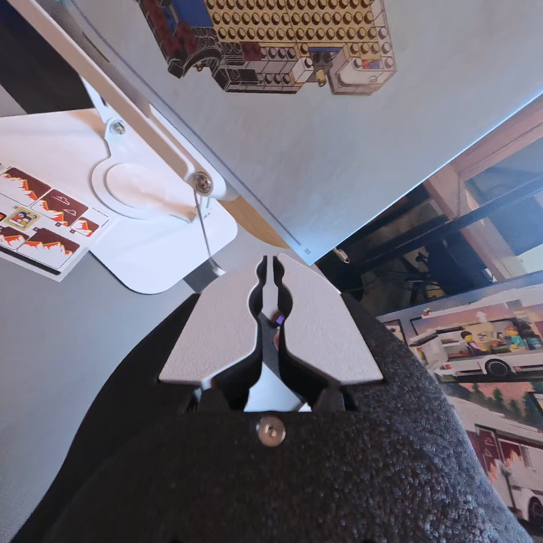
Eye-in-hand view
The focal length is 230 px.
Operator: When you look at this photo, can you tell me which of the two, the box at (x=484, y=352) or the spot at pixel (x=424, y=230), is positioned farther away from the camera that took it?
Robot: spot at pixel (x=424, y=230)
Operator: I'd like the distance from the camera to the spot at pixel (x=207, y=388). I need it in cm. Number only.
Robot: 6.2
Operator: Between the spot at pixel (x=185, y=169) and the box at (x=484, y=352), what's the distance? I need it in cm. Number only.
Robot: 28.9
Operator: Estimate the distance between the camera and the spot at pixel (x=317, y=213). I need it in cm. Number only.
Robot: 12.5
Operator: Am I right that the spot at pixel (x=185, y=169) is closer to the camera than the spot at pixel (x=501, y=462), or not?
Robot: yes
